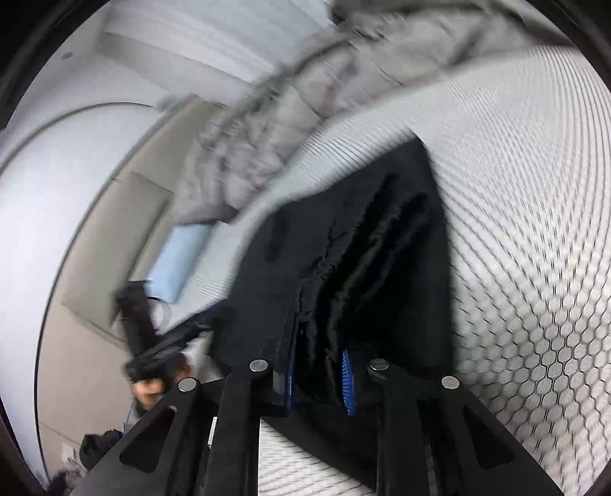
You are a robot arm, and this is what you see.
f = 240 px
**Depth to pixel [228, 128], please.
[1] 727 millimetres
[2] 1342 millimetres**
1

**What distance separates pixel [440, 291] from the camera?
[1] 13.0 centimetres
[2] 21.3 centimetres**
1

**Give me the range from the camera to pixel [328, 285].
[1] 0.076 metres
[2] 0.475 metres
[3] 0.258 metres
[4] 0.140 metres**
4

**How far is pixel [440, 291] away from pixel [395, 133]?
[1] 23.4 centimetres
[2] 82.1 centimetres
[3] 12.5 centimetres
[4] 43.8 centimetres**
1

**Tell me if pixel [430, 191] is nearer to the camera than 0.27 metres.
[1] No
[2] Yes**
2

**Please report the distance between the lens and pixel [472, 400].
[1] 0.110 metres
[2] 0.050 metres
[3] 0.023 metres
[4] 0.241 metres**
2

